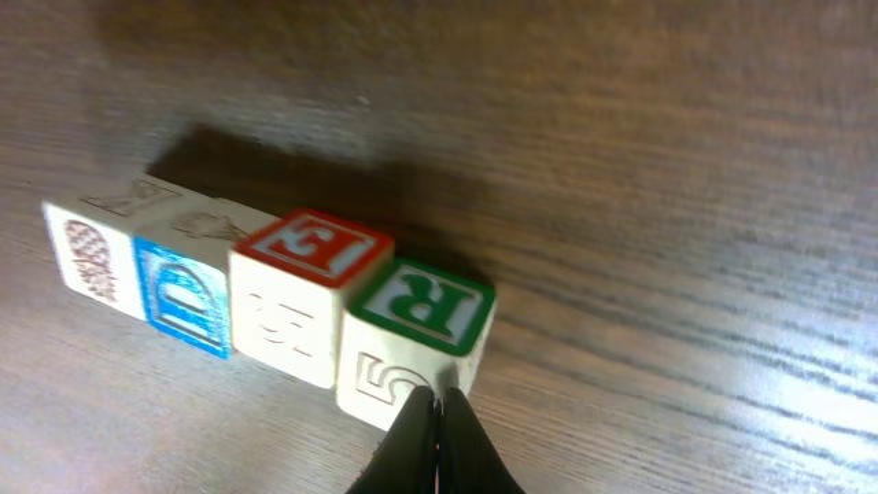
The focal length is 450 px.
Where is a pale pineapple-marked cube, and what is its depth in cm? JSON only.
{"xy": [96, 218], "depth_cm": 11.5}
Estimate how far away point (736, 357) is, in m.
0.102
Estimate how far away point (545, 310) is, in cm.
11.4
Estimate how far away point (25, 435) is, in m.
0.272
